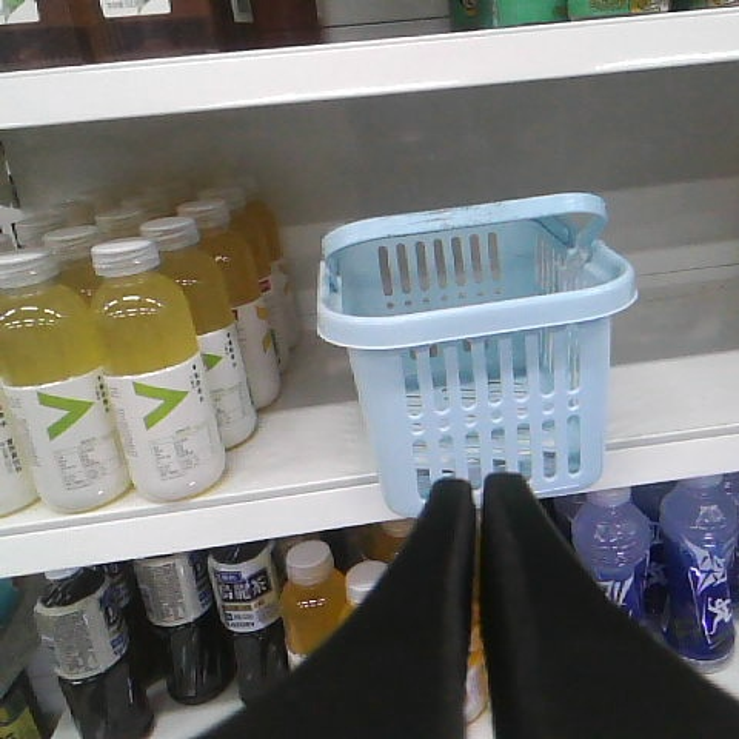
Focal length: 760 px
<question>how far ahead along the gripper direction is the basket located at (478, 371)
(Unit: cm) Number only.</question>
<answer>32</answer>
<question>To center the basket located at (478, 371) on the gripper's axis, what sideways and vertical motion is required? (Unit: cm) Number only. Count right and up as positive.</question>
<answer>[1, -11]</answer>
